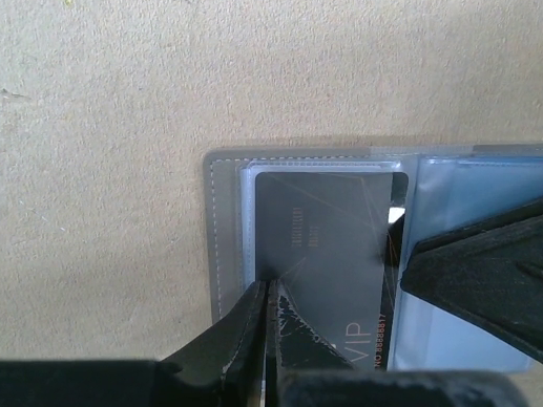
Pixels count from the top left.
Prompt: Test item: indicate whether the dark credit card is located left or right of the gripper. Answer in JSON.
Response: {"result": "right"}

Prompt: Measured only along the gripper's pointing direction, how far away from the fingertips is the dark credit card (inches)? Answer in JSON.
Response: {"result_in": 0.5}

